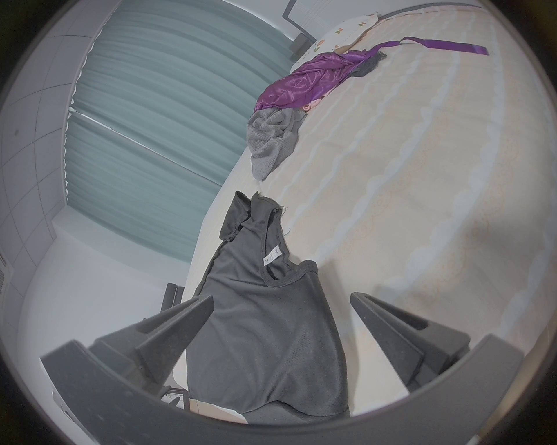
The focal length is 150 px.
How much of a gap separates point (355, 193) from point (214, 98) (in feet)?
5.371

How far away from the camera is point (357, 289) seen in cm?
11.4

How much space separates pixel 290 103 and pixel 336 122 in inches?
8.43

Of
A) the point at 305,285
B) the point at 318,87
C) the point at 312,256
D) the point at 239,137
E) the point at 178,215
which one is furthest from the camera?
the point at 178,215

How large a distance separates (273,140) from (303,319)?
1.142 ft

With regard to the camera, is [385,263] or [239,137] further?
[239,137]

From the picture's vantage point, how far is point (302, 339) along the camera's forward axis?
0.409 ft

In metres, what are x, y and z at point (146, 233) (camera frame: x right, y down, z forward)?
(-2.038, 0.169, 1.852)

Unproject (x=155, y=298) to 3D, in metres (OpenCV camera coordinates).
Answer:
(-1.854, 1.148, 1.720)

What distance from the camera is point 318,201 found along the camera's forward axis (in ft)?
0.652

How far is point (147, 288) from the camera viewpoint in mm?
1714

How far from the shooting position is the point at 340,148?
0.202m

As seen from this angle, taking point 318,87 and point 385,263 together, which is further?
point 318,87

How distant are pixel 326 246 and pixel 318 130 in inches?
9.82

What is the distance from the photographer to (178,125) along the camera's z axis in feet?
3.844

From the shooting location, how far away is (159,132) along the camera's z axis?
3.773 ft

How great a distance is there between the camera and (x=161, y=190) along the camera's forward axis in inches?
60.96

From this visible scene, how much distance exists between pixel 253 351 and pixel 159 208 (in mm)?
2207

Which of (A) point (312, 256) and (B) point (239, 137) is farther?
(B) point (239, 137)

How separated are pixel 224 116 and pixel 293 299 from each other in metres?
1.645

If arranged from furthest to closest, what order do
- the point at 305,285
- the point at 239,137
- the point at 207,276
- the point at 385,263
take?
1. the point at 239,137
2. the point at 207,276
3. the point at 305,285
4. the point at 385,263

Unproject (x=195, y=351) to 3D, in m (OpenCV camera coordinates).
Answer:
(-0.246, 0.382, 0.322)

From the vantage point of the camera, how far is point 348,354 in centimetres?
9.2
